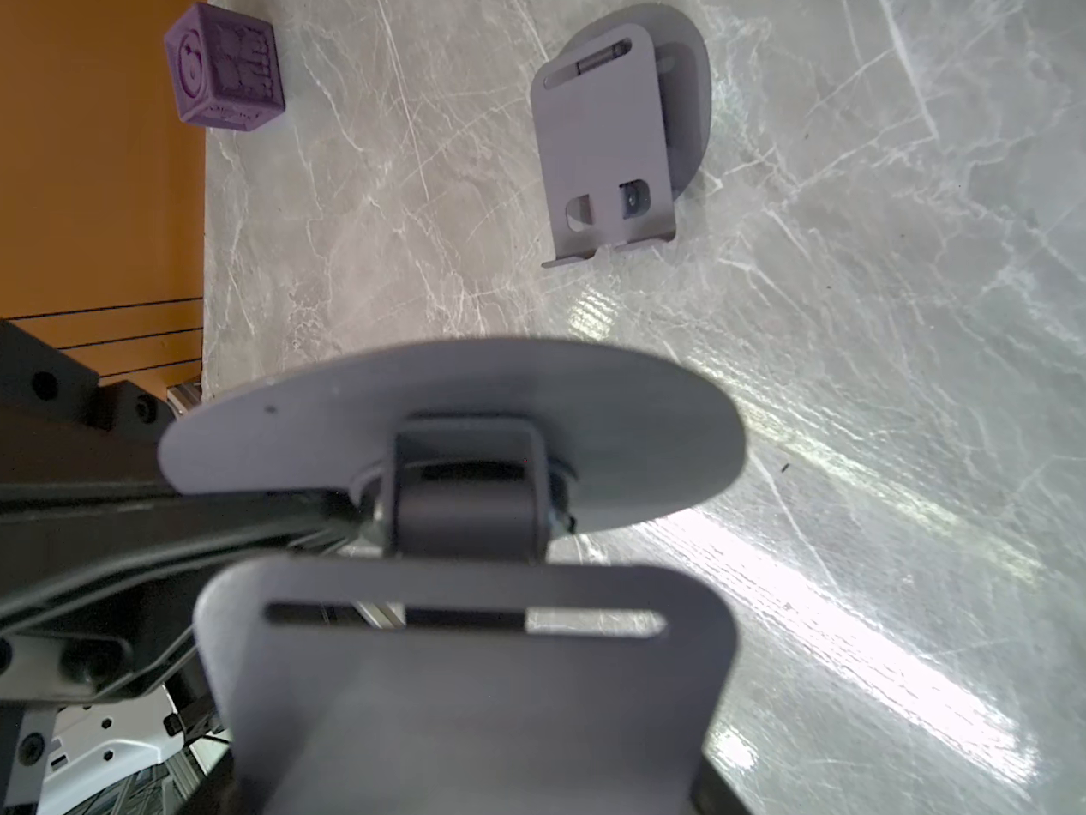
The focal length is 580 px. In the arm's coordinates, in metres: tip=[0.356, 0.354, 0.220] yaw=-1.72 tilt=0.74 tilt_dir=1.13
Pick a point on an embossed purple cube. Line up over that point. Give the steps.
Embossed purple cube: pixel (222, 45)
Spot straight below the gripper: (468, 739)
Offset right in the image ≈ -0.357 m
Offset up in the image ≈ 0.189 m
Image right, in the arm's axes = (cos(yaw), sin(yaw)) = (cos(-1.72), sin(-1.72)) = (-0.149, -0.989)
Image up, in the arm's axes = (-sin(yaw), cos(yaw)) = (0.989, -0.149)
Move = offset right * image right + offset up * image up = -0.357 * (-0.149, -0.989) + 0.189 * (0.989, -0.149) = (0.240, 0.325) m
New position = tip + move = (0.356, 0.354) + (0.240, 0.325) = (0.596, 0.679) m
Length of the move = sqrt(0.240^2 + 0.325^2) = 0.404 m
Lined up before moving (within 0.02 m)? 0.404 >= 0.02, so no
